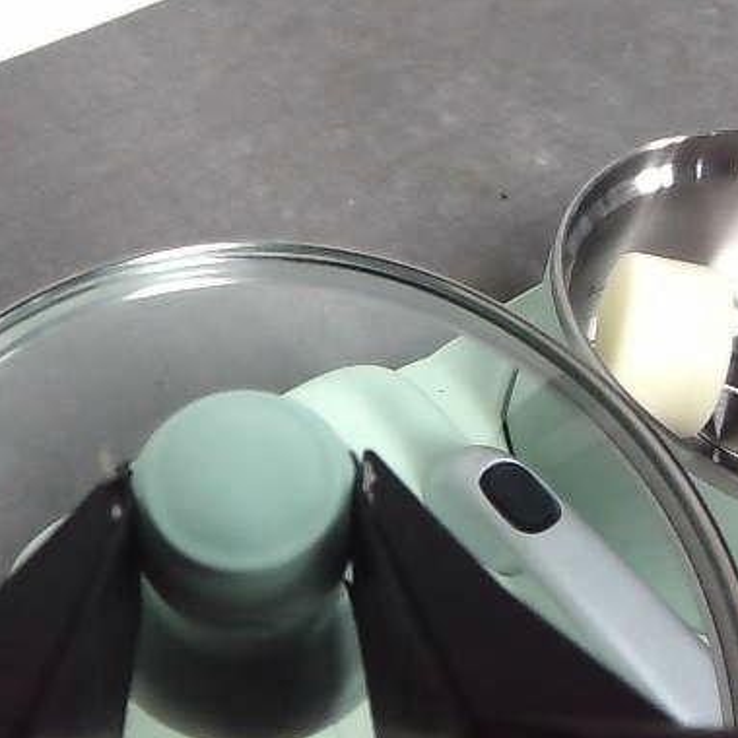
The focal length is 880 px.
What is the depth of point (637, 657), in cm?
22.5
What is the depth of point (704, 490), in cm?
24.3
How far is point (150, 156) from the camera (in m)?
0.533
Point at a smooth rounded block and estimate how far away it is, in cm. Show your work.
Pixel: (667, 340)
Endpoints: (593, 318), (729, 363)
Size in the image = √((729 - 593)² + (363 - 318)²) = 143 px
Real size ≈ 4.6 cm
Distance = focal length · real size / size in the image = 880 · 4.6 / 143 = 28.3 cm
